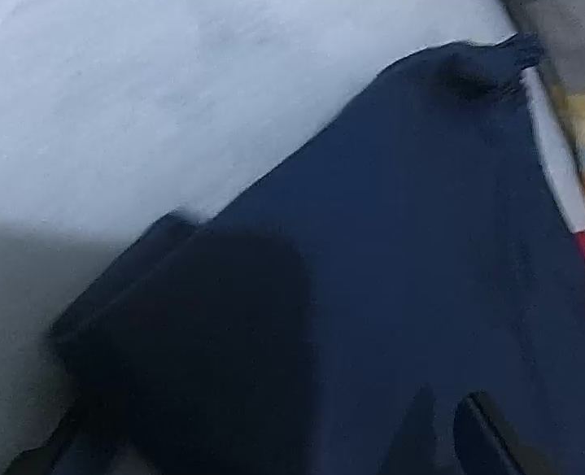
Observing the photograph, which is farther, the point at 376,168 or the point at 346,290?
the point at 376,168

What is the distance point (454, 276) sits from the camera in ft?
0.607

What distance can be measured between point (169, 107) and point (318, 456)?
100mm

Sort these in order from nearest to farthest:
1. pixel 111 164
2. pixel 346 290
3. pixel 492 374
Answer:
1. pixel 111 164
2. pixel 346 290
3. pixel 492 374

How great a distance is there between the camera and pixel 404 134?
18.5 cm

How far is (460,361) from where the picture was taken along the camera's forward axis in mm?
176

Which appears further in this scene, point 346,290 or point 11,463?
point 346,290

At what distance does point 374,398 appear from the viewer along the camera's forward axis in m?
0.141

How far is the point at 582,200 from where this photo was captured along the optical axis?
1.612 feet

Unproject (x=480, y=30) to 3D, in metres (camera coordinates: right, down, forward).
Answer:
(0.153, -0.171, 0.365)

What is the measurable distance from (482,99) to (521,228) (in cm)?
6.9

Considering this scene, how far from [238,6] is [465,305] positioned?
0.139 metres

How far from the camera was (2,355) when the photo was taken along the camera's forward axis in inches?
3.29

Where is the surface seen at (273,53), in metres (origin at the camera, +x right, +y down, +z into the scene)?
(-0.006, -0.064, 0.166)

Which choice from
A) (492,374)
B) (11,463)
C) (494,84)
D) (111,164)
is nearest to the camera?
(11,463)

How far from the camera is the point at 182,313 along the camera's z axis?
0.109m

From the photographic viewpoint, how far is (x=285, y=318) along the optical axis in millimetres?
127

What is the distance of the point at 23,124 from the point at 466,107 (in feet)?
0.653

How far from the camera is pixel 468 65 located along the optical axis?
0.218m

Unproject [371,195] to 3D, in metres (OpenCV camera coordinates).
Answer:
(0.026, -0.014, 0.162)

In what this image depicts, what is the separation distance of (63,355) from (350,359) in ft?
0.257

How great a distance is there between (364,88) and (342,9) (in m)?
0.042

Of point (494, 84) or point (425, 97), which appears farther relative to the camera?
point (494, 84)
